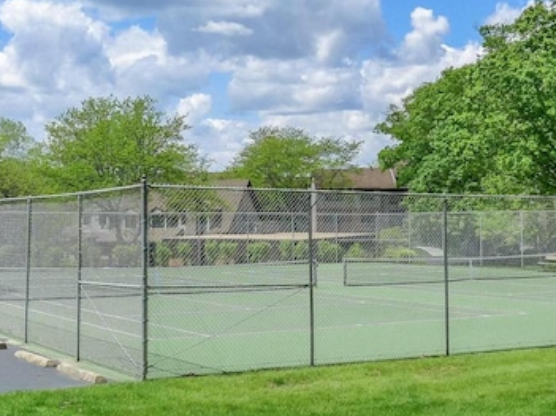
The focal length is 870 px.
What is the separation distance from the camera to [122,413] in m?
8.68

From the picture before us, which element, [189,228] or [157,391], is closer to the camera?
[157,391]

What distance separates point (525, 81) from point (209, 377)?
74.7ft

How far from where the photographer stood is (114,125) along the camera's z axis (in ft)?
162

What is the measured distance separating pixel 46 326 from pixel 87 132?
35615 millimetres

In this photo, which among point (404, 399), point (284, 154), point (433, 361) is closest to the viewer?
point (404, 399)

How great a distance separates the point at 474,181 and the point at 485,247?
17.2 metres

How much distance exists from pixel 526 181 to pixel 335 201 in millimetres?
9950

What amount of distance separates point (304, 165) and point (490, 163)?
30.4 m

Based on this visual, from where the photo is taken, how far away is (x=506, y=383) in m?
10.1

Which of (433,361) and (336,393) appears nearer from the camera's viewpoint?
(336,393)

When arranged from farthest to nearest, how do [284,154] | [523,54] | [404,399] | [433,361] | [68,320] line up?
[284,154] → [523,54] → [68,320] → [433,361] → [404,399]

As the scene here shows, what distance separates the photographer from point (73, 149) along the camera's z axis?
49.1 m

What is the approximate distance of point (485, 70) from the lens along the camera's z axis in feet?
113

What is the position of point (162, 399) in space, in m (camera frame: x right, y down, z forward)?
(-1.23, 2.05, 9.36)

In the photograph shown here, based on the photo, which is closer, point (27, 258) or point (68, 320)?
point (27, 258)

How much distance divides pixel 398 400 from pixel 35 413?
3713 millimetres

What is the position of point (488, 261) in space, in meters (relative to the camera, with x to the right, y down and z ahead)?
(7.00, 1.79, 28.58)

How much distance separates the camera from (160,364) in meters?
12.0

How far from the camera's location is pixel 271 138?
218ft

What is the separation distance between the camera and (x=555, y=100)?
29.7 metres

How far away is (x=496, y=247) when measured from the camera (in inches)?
1061

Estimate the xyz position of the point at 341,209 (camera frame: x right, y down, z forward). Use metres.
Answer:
(2.55, 0.06, 34.86)
